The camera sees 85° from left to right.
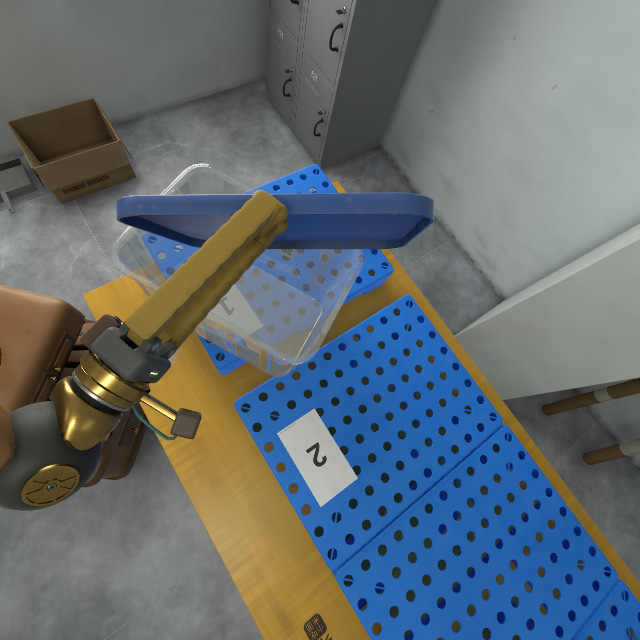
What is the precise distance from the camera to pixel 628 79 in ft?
3.596

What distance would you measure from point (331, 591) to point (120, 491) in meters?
1.009

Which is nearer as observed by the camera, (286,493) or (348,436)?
(286,493)

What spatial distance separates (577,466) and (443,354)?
4.548 feet

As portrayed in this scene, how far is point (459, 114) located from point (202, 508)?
1.851m

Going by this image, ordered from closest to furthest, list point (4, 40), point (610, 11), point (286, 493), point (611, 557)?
point (286, 493)
point (611, 557)
point (610, 11)
point (4, 40)

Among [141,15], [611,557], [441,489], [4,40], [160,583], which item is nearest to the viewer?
[441,489]

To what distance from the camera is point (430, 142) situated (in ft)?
6.032

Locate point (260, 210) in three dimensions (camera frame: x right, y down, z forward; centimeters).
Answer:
(-6.2, -11.5, 36.6)

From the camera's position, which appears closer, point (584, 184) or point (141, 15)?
point (584, 184)

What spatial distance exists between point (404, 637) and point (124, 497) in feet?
3.682

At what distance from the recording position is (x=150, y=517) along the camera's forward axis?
1358mm

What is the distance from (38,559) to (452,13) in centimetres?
263.4

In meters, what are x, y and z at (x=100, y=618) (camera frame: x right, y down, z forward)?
(-0.775, 1.054, 1.238)

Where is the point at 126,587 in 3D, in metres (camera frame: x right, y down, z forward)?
(-0.705, 0.975, 1.277)

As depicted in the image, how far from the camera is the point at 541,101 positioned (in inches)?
52.10

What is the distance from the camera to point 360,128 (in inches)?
75.44

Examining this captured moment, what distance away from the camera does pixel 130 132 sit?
6.261 feet

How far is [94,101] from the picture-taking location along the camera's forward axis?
1652 mm

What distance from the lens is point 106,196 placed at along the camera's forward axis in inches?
69.41

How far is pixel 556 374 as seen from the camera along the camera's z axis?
135.8 centimetres

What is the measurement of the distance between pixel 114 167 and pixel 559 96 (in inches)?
74.71

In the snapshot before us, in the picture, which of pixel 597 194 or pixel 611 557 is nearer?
pixel 611 557
